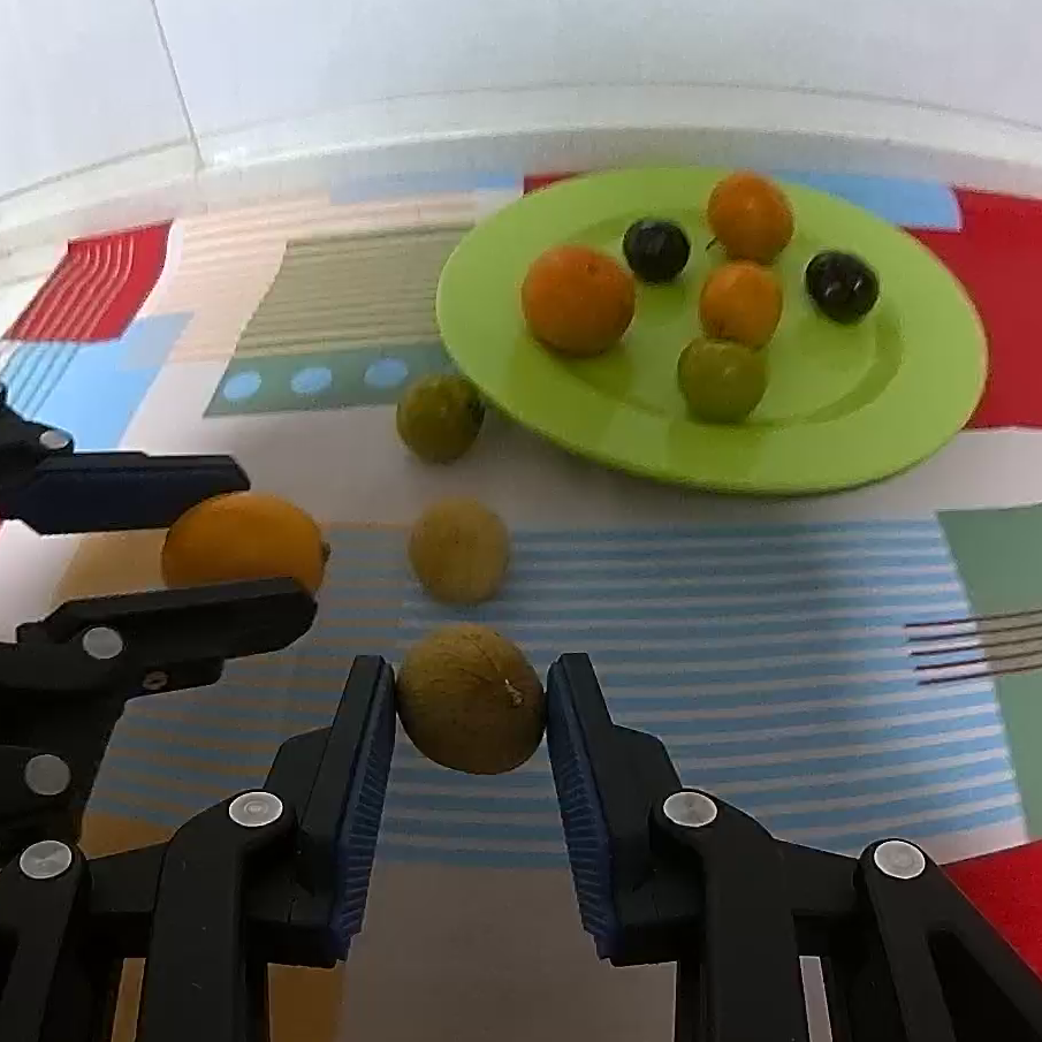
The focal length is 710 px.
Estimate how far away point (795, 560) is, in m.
0.19
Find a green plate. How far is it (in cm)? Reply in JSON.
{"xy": [859, 402], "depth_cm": 21.7}
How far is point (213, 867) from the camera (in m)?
0.06
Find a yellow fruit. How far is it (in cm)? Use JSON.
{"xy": [238, 537], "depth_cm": 14.0}
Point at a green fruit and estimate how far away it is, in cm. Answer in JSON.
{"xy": [719, 375], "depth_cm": 21.0}
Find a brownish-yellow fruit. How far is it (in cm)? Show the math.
Pixel: (456, 542)
Endpoints: (458, 499), (458, 605)
Apparent span = 605 − 499 = 106 px
Actual span ≈ 2.8 cm
Distance from the camera = focal length × actual span / apparent span = 710 × 2.8 / 106 = 18.8 cm
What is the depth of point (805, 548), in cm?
19.1
